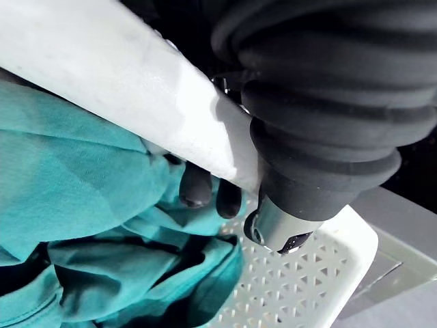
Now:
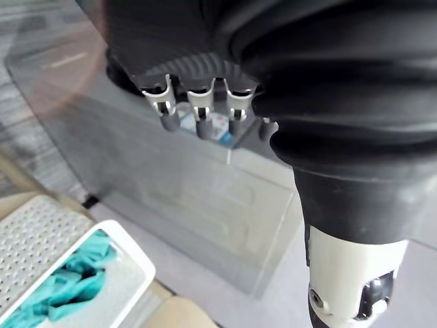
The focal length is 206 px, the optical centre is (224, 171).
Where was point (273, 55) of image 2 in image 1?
on the gripper
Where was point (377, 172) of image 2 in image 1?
on the gripper
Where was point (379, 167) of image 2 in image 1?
on the gripper
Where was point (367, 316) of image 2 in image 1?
on the gripper
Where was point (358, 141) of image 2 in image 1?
on the gripper
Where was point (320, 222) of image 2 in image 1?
on the gripper
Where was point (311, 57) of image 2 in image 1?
on the gripper
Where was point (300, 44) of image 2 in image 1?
on the gripper
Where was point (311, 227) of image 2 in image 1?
on the gripper
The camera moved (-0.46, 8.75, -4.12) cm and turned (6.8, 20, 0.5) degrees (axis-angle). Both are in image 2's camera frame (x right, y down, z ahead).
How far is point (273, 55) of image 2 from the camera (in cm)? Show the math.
Match in image 1: it moves with the camera, so can't triangulate
Depth by eye ≈ 5.2 cm
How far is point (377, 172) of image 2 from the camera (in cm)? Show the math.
Match in image 1: it moves with the camera, so can't triangulate
Depth by eye ≈ 4.9 cm
